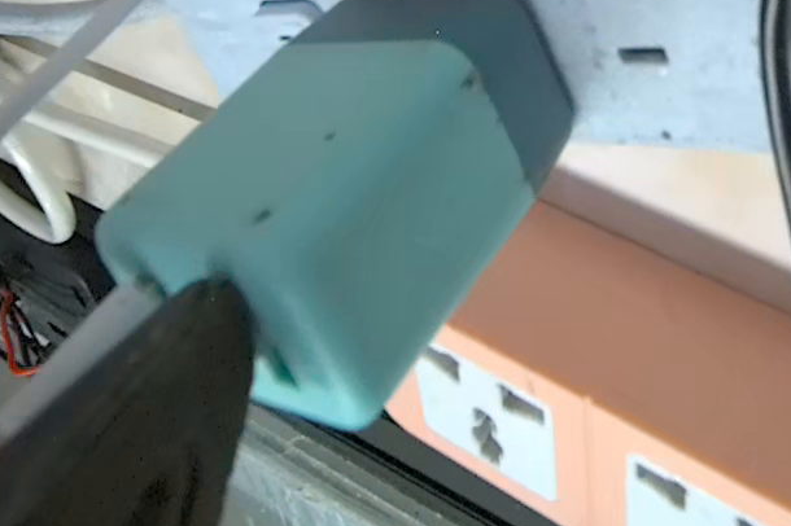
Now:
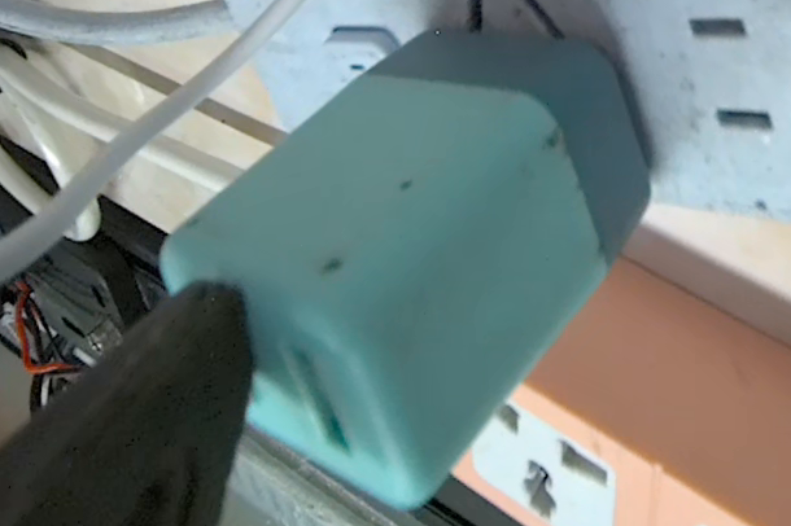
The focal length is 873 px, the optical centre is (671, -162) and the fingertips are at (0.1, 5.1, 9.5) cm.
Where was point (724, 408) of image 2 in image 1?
[653, 345]
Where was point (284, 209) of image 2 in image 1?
[217, 172]
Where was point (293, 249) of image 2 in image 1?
[226, 207]
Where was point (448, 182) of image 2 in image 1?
[370, 129]
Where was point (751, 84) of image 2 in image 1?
[645, 22]
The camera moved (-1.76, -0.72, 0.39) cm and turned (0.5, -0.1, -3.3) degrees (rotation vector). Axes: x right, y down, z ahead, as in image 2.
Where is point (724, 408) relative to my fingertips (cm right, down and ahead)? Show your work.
Match in image 1: (653, 345)
Lens distortion: small
Without the rotation = (653, 345) rotated by (-0.5, 0.1, 3.3) degrees = (625, 353)
Shift in x = 625 − 724 = -99 px
Pixels from centre = 625 − 671 = -46 px
Depth = (focal length × move right − pixels from centre × move ahead) / shift = (873 × (-1.76) − (-46) × 0.39) / (-99) = (-1536.48 − (-17.94)) / (-99) = -1518.54 / (-99) = 15.3 cm
Right of the camera ≈ 0.9 cm
Down from the camera ≈ 9.3 cm
Offset = (right, down, depth) − fingertips = (0.9, 9.3, 15.3) − (0.1, 5.1, 9.5) = (0.8, 4.2, 5.8) cm
Would the fingertips close on that exact spot? no
